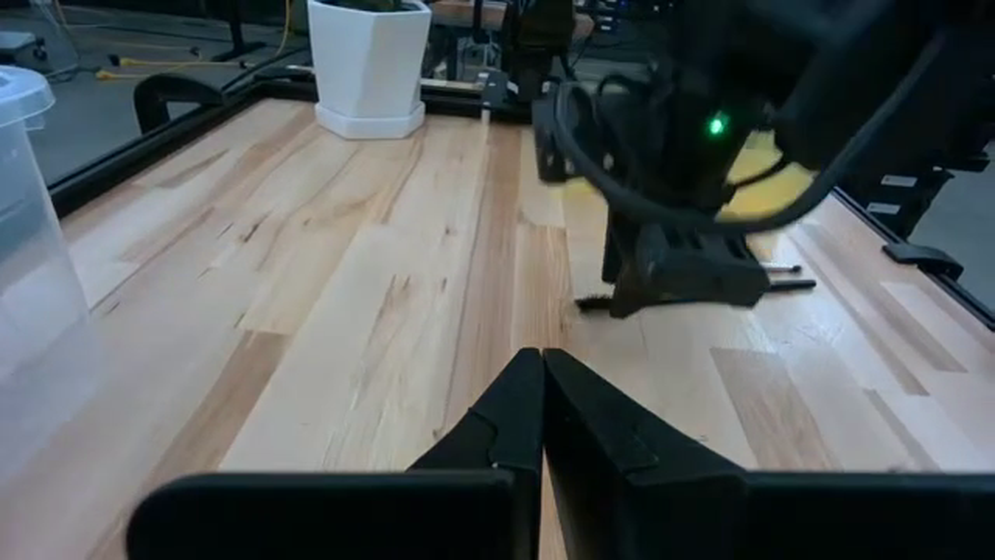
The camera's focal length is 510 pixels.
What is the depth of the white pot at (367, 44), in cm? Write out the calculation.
True size ≈ 11.9 cm
Edges: (314, 69), (420, 69)
Size in pixels = 420 - 314 = 106 px
Distance = focal length × true size / size in pixels = 510 × 11.9 / 106 = 57.3 cm
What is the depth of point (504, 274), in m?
0.384
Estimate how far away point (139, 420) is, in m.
0.250
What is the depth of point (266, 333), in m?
0.309
